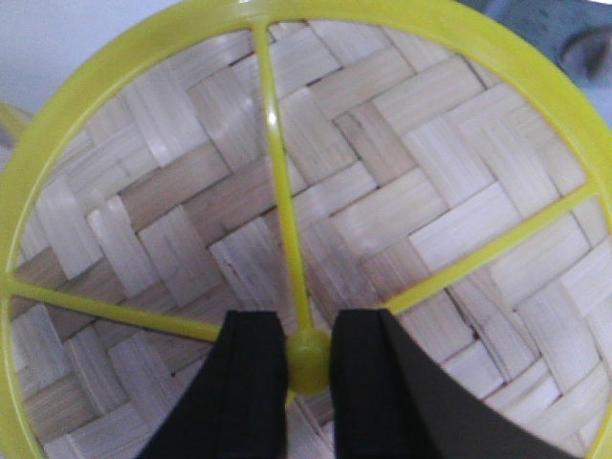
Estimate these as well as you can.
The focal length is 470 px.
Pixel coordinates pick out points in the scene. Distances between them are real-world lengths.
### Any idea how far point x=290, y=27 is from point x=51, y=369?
12.3 cm

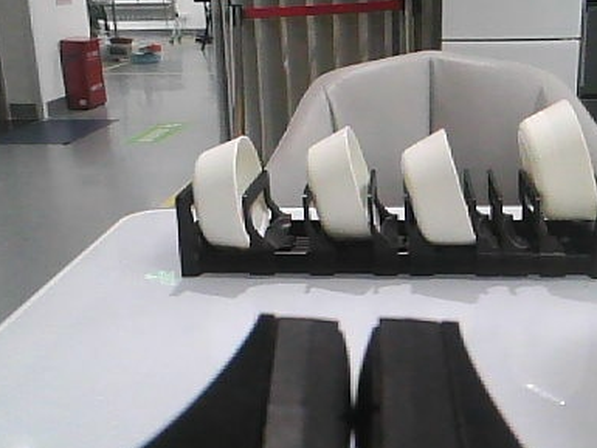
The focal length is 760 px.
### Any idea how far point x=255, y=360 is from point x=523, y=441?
39.5 cm

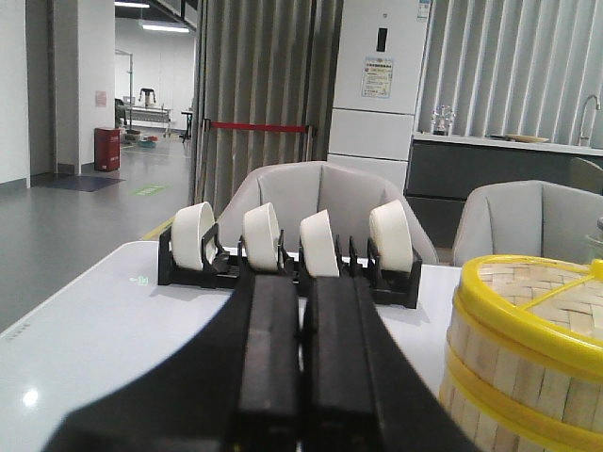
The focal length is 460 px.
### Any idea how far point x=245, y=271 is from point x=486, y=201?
66.1 cm

